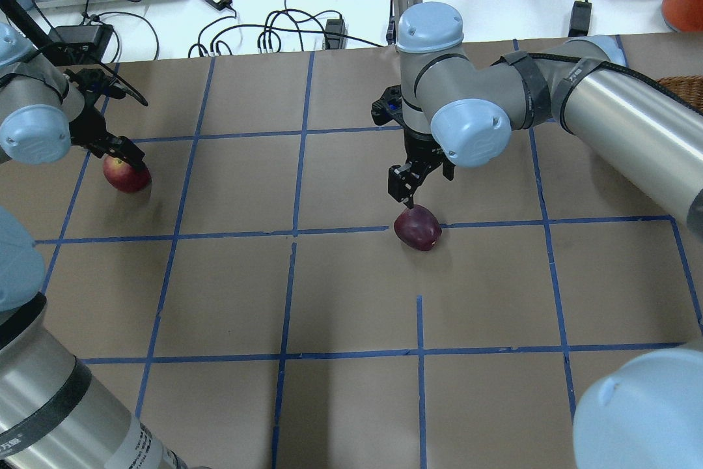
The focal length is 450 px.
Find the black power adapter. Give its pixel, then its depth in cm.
(580, 15), 117.0 cm
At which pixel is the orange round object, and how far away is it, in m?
(690, 15), 1.097 m
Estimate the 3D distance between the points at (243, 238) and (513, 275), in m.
0.527
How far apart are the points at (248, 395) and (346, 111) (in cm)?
60.8
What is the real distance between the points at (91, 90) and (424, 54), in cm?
60.7
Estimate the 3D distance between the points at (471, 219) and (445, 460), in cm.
42.5
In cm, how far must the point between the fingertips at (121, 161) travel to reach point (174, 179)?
10.0
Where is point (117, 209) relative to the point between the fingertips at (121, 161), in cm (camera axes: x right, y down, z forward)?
-3.2, 9.4, 3.7
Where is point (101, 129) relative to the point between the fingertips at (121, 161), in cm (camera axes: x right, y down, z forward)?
3.9, -3.5, -11.7
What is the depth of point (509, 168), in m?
0.929
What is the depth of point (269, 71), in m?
1.079
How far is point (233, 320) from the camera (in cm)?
82.8
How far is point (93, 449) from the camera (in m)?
0.391
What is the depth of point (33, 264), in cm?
36.0
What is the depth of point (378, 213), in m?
0.900
